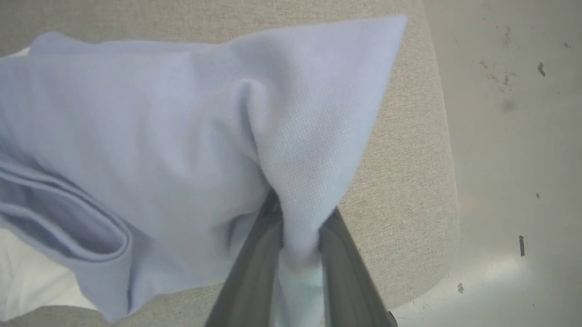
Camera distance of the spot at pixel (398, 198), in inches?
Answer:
9 in.
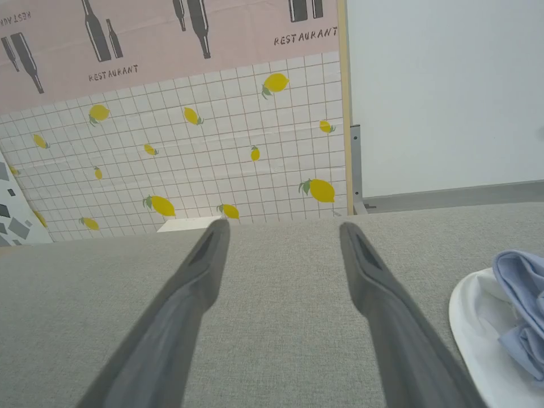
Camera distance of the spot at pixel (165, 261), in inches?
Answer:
15 in.
